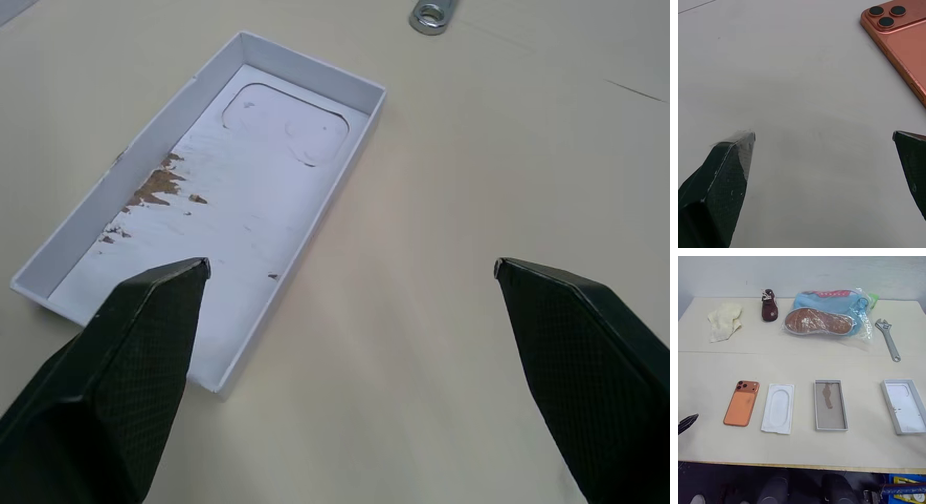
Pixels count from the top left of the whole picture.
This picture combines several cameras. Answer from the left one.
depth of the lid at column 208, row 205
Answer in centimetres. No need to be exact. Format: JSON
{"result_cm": 23}
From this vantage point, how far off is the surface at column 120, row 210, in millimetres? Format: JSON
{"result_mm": 221}
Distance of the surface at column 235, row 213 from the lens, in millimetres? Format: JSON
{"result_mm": 227}
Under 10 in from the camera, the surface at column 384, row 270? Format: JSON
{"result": true}
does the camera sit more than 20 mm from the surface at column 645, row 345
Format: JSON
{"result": true}
